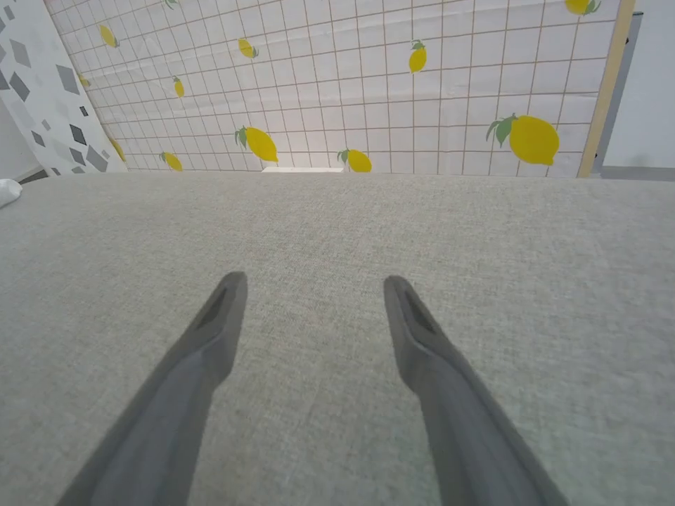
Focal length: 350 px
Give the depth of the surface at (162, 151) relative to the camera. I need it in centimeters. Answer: Approximately 101.2 cm
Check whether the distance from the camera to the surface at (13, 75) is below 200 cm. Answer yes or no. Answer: Yes
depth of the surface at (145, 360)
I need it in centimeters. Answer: Approximately 14.4 cm
